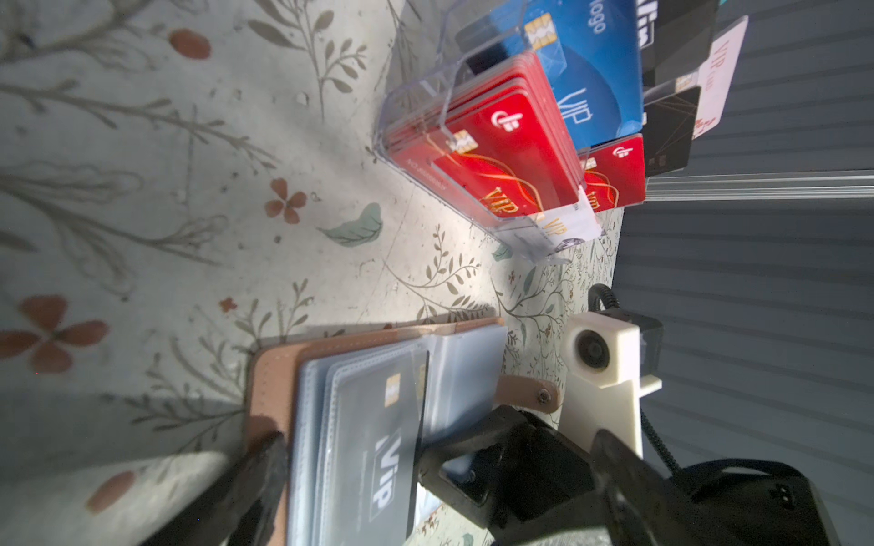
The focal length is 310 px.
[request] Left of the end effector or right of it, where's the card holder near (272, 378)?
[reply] Left.
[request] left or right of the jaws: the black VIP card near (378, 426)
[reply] Left.
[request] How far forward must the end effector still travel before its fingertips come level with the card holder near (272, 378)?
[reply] 0.010 metres.
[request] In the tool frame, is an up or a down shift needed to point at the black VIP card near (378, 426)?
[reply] Down.
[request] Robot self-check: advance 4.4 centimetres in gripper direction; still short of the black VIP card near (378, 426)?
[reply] Nope.
